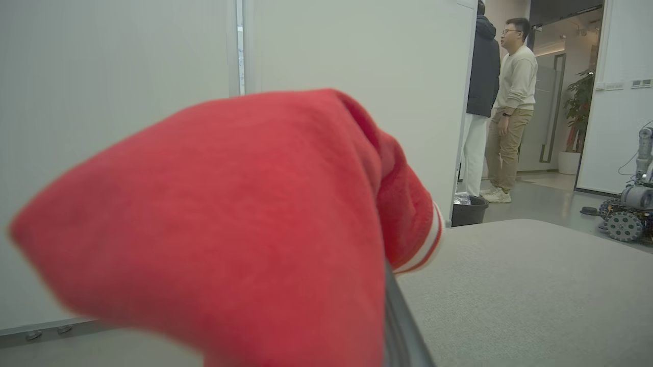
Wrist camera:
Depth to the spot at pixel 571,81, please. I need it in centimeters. 314.0 centimeters
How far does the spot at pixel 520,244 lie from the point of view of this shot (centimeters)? 65.1 centimeters
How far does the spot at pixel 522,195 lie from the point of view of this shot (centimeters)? 257.9 centimeters
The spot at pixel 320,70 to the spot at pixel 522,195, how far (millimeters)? 2732 millimeters
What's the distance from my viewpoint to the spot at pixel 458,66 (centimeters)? 110.7 centimeters
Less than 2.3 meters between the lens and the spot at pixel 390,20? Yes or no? yes
